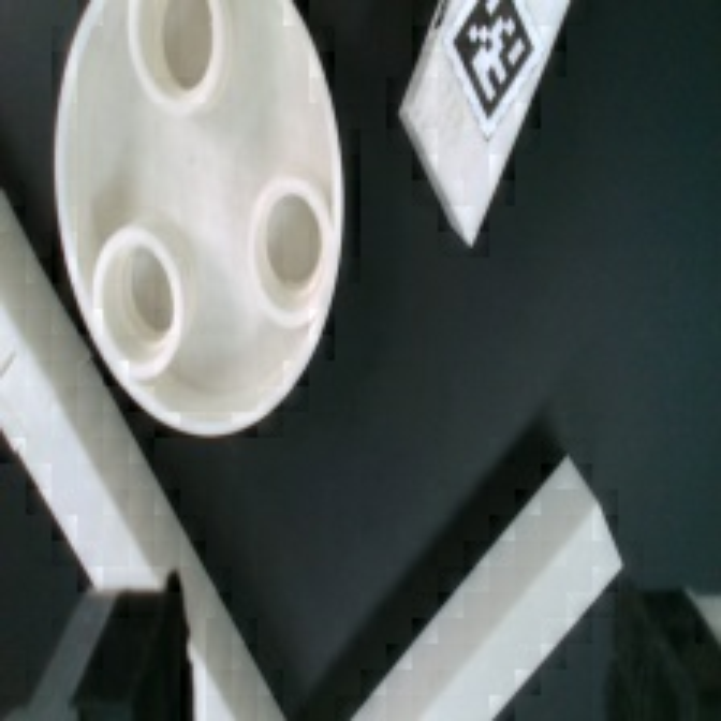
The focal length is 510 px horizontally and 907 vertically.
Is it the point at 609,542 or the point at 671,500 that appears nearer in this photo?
the point at 609,542

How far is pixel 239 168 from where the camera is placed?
202 mm

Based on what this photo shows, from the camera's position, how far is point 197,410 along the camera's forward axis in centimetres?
20.0

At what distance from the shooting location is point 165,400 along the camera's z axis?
196 millimetres

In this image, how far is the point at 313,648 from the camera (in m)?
0.246

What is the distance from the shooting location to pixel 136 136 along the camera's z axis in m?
0.198

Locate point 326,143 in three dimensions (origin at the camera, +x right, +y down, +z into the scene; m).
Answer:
(-0.015, -0.047, 0.199)

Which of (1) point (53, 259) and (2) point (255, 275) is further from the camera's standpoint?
(1) point (53, 259)

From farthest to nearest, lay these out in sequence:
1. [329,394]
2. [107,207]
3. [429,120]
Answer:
1. [329,394]
2. [107,207]
3. [429,120]

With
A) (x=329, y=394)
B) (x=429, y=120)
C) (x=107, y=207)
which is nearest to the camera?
(x=429, y=120)

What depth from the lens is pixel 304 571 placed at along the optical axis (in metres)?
0.240

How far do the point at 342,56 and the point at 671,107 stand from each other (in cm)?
13.9

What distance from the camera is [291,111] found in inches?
7.82

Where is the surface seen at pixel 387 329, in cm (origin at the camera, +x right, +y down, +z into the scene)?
(1.0, -0.6, 22.4)

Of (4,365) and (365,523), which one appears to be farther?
(365,523)

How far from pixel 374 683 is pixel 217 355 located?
11.9 cm

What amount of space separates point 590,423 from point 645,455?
0.094 ft

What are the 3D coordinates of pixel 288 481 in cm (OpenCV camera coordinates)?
(-3.6, 3.3, 23.3)

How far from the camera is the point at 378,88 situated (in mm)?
209

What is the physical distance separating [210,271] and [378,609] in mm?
118

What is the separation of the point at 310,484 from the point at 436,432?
59 mm

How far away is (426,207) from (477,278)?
0.096ft

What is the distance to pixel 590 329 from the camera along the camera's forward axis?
9.01 inches
